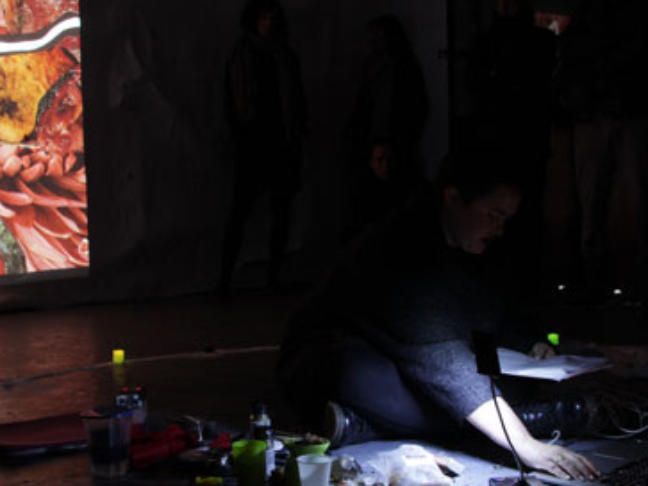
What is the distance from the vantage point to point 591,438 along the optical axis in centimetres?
288

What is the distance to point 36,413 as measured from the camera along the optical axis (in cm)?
324

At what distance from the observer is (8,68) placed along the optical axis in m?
6.02

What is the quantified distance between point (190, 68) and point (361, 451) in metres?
4.91

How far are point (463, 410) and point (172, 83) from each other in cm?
508

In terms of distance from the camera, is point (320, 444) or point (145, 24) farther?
point (145, 24)

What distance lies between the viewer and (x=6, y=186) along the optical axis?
5.98m

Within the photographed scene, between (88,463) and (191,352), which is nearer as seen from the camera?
(88,463)

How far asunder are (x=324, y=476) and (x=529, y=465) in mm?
559

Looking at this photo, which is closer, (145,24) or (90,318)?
(90,318)

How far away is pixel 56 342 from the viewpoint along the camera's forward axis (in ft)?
16.0

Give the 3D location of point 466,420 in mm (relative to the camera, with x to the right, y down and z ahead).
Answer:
(372, 464, 2511)

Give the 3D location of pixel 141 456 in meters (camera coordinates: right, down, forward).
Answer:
(-0.50, 0.58, 2.58)

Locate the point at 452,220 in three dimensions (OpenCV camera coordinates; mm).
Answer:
(334, -57, 2536)

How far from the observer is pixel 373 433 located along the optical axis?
2.80 metres

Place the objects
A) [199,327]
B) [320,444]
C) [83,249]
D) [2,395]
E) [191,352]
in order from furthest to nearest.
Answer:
1. [83,249]
2. [199,327]
3. [191,352]
4. [2,395]
5. [320,444]

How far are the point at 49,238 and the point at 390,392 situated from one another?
413cm

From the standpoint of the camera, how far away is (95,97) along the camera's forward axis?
21.6 feet

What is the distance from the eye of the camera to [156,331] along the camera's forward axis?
5228 millimetres

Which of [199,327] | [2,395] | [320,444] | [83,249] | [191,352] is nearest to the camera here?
[320,444]

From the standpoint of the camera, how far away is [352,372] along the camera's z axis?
2678 mm

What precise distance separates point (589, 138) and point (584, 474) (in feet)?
11.5

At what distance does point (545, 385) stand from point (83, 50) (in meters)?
4.62
